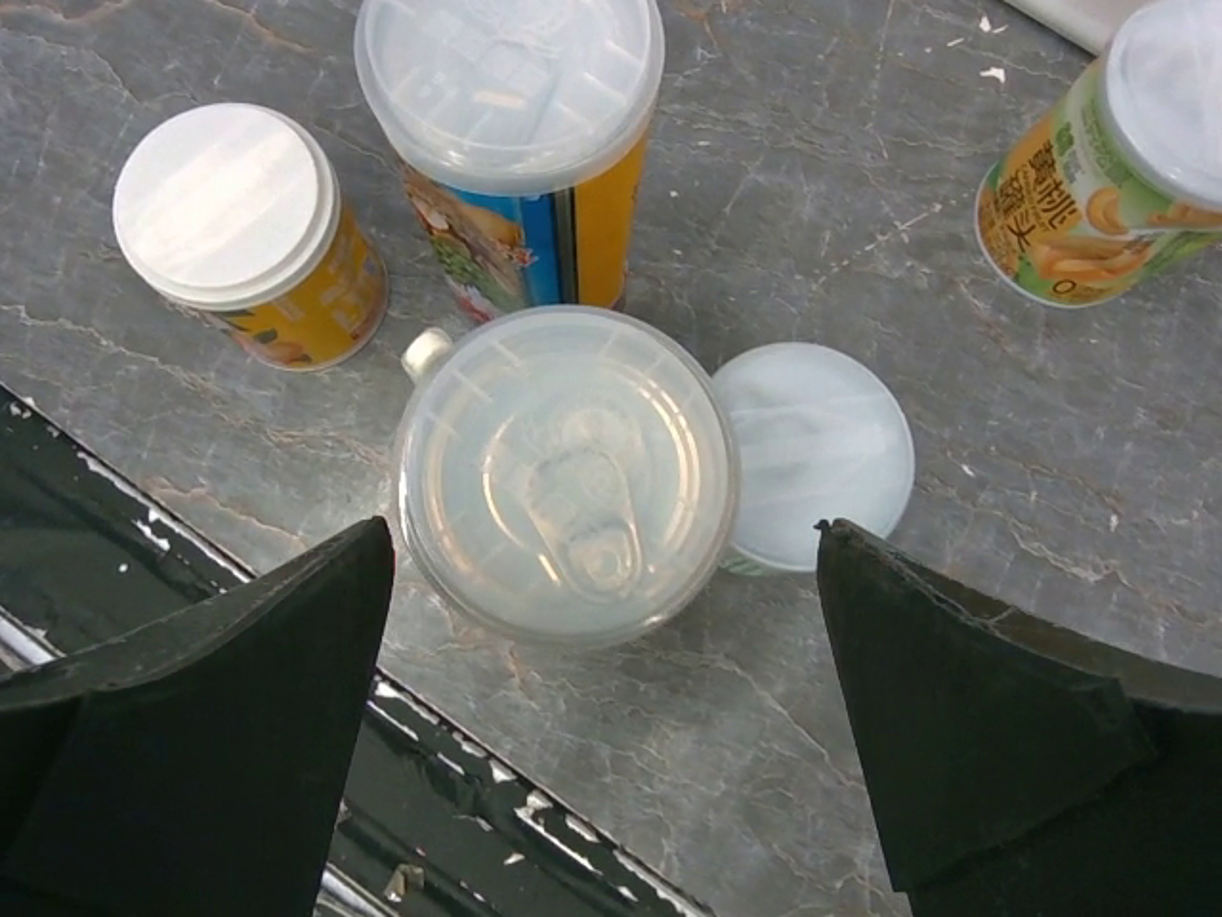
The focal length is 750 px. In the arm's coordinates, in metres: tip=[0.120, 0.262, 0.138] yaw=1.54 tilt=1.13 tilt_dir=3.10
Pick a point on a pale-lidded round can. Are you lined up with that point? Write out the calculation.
Pale-lidded round can: pixel (235, 224)
Where the gripper would land, going straight down: (601, 545)
Error right in the image ≈ -0.108 m
Error up in the image ≈ 0.102 m
Image right, in the arm's axes = (cos(yaw), sin(yaw)) = (cos(1.54), sin(1.54)) = (0.031, 1.000)
Image up, in the arm's axes = (-sin(yaw), cos(yaw)) = (-1.000, 0.031)
Move = error right × image right + error up × image up = -0.108 × (0.031, 1.000) + 0.102 × (-1.000, 0.031) = (-0.105, -0.105) m
New position = tip + move = (0.120, 0.262) + (-0.105, -0.105) = (0.015, 0.157) m
Length of the move = √((-0.105)² + (-0.105)²) = 0.148 m
Lined up (within 0.02 m)? 0.148 ≥ 0.02, so no
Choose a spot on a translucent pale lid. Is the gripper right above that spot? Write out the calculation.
Translucent pale lid: pixel (503, 96)
Where the gripper would land, going straight down: (601, 545)
Error right in the image ≈ -0.021 m
Error up in the image ≈ 0.092 m
Image right, in the arm's axes = (cos(yaw), sin(yaw)) = (cos(1.54), sin(1.54)) = (0.031, 1.000)
Image up, in the arm's axes = (-sin(yaw), cos(yaw)) = (-1.000, 0.031)
Move = error right × image right + error up × image up = -0.021 × (0.031, 1.000) + 0.092 × (-1.000, 0.031) = (-0.093, -0.018) m
New position = tip + move = (0.120, 0.262) + (-0.093, -0.018) = (0.027, 0.244) m
Length of the move = √((-0.093)² + (-0.018)²) = 0.095 m
Lined up (within 0.02 m)? 0.095 ≥ 0.02, so no
